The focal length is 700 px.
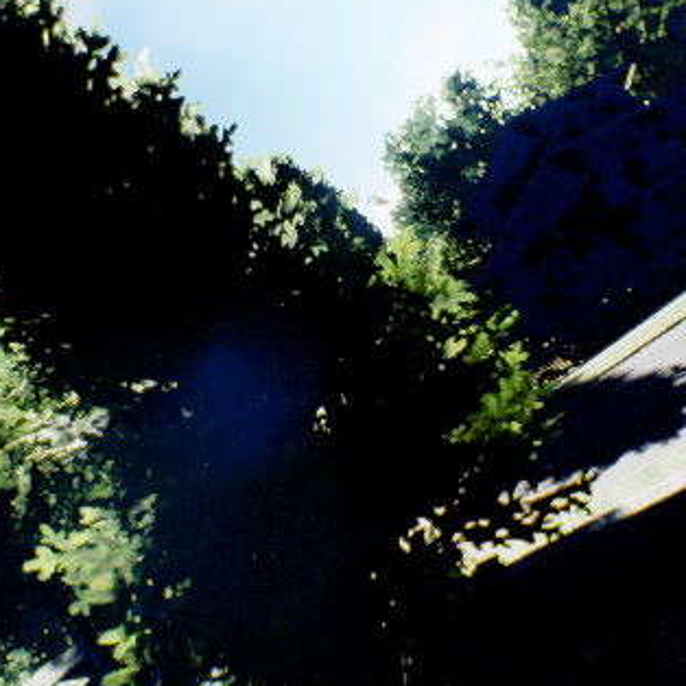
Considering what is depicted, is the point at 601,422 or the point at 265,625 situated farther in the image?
the point at 601,422

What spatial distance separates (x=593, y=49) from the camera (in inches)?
2526

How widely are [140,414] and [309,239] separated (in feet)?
10.9

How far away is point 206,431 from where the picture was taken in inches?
401

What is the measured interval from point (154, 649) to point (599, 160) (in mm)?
25052

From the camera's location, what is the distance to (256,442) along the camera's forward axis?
944 cm

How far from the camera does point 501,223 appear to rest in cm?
3853

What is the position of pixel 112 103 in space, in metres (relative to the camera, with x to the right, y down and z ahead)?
(-3.17, -3.29, 9.14)

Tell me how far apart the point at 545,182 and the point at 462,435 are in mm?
20468

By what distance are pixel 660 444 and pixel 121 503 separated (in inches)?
355

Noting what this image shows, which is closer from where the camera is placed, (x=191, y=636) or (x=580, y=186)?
(x=191, y=636)

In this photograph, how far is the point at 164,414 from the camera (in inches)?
407

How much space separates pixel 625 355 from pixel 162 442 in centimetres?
1554

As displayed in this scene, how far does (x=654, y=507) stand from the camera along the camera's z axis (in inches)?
338

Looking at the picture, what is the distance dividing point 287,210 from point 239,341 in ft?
75.3

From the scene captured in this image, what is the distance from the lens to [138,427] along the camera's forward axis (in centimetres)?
1037

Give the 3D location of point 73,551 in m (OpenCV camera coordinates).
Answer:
(-3.72, 2.81, 9.60)

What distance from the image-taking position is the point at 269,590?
8.66 meters

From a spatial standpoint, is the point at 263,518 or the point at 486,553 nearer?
the point at 263,518

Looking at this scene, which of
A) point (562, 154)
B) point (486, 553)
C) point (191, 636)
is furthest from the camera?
point (562, 154)

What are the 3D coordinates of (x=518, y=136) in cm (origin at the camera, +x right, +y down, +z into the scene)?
(933, -1124, 3742)

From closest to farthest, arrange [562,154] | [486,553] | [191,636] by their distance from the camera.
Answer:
[191,636], [486,553], [562,154]

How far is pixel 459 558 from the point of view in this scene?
1030 centimetres
